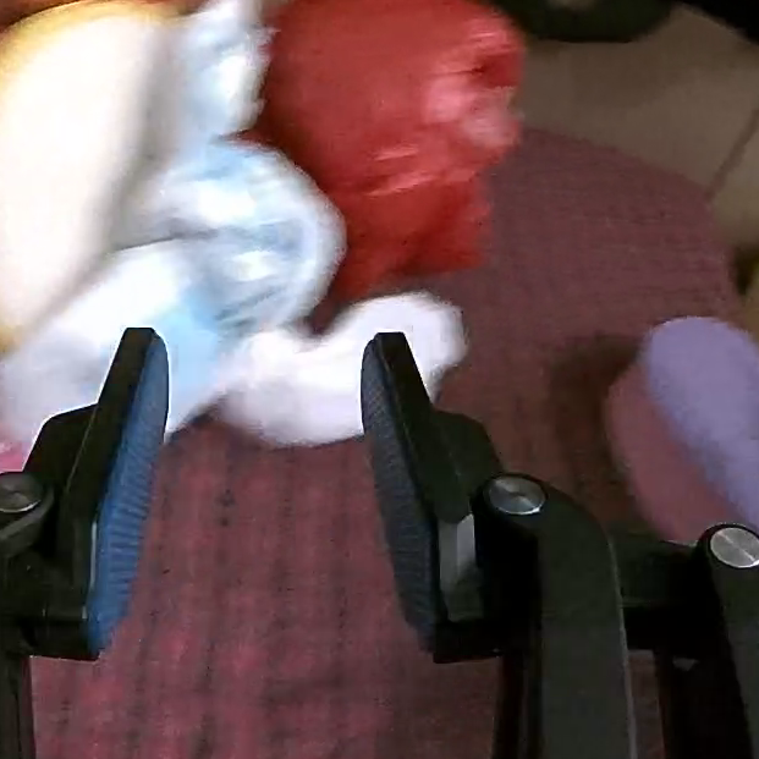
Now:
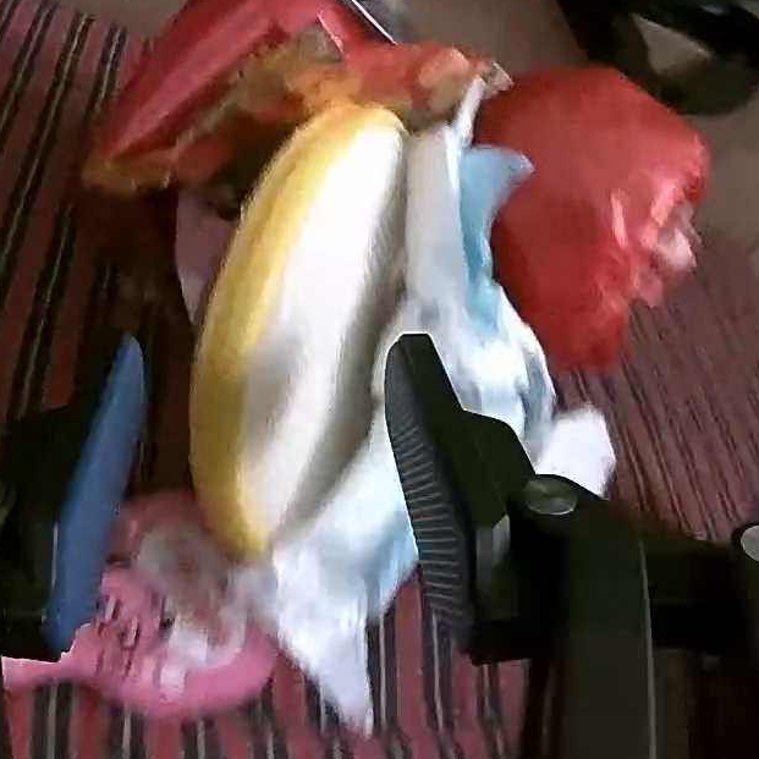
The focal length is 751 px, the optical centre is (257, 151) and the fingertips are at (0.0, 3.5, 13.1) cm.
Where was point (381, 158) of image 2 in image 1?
[126, 39]
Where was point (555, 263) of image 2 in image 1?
[344, 141]
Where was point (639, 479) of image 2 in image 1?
[501, 380]
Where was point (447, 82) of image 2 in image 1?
out of view
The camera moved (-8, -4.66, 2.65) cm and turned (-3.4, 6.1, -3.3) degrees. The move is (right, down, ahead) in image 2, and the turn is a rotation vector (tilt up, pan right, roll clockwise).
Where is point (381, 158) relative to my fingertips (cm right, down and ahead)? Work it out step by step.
In image 1: (126, 39)
Lens distortion: small
Corrected for the turn = (126, 39) rotated by (3.4, -6.1, 3.3) degrees = (48, -20)
Disparity in x = 48 - 381 = -333 px
Pixels from centre = 48 - 257 = -209 px
Depth = (focal length * move right - pixels from centre * move ahead) / disparity = (751 * (-8) - (-209) * 2.65) / (-333) = (-6008 - (-553.85)) / (-333) = -5454.15 / (-333) = 16.4 cm
Right of the camera = (x - centre x) * depth / focal length = (381 - 257) * 16.4 / 751 = 2.7 cm
Down from the camera = (y - centre y) * depth / focal length = (158 - 151) * 16.4 / 751 = 0.2 cm
Offset = (right, down, depth) - fingertips = (2.7, 0.2, 16.4) - (0.0, 3.5, 13.1) = (2.7, -3.3, 3.3) cm
If I closed now, would that point be between the fingertips? no
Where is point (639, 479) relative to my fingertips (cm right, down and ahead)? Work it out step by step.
In image 1: (501, 380)
Lens distortion: too large to triangulate
Depth ~ 23.0 cm
Right of the camera ~ 14.0 cm
Down from the camera ~ 12.0 cm
Offset = (right, down, depth) - fingertips = (14.0, 12.0, 23.0) - (0.0, 3.5, 13.1) = (14.0, 8.5, 9.9) cm
If I closed now, would that point be between the fingertips? no
